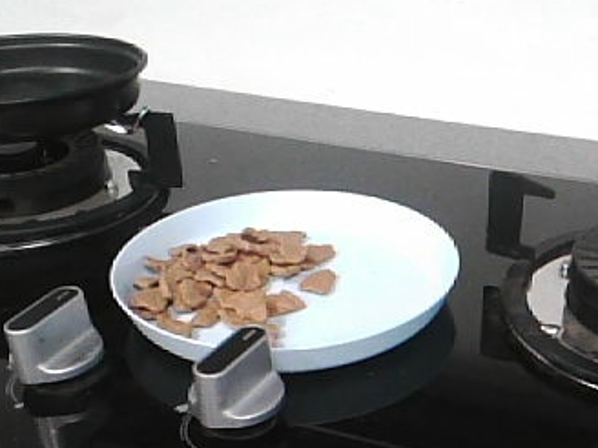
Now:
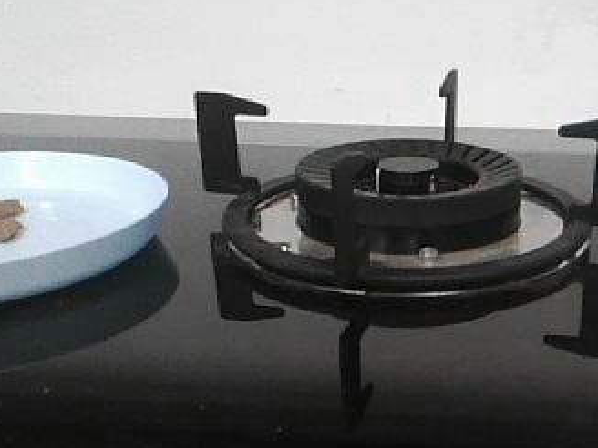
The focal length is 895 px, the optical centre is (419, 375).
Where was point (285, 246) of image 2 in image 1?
[555, 329]
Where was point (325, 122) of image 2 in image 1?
[590, 138]
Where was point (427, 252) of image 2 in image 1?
out of view
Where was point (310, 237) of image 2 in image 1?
[578, 320]
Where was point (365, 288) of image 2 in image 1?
out of view
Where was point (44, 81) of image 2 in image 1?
[339, 76]
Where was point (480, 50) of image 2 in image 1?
out of view
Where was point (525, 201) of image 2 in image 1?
out of view
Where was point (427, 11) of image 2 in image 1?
out of view
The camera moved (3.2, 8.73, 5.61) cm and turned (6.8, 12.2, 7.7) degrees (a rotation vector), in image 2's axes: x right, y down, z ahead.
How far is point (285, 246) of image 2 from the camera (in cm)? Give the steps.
In image 1: (555, 329)
Lens distortion: small
Corrected for the turn = (555, 329) rotated by (-6.8, -12.2, -7.7) degrees = (364, 430)
Shift in y = 430 − 246 = 184 px
Pixels from centre = 430 − 375 = 55 px
Depth = (focal length × move down − pixels from centre × move ahead) / shift = (895 × 8.73 − 55 × 5.61) / 184 = (7813.35 − 308.55) / 184 = 7504.8 / 184 = 40.8 cm
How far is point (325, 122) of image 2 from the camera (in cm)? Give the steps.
In image 1: (590, 138)
Lens distortion: small
Corrected for the turn = (590, 138) rotated by (-6.8, -12.2, -7.7) degrees = (371, 244)
Shift in y = 244 − 122 = 122 px
Pixels from centre = 244 − 375 = -131 px
Depth = (focal length × move down − pixels from centre × move ahead) / shift = (895 × 8.73 − (-131) × 5.61) / 122 = (7813.35 − (-734.91)) / 122 = 8548.26 / 122 = 70.1 cm
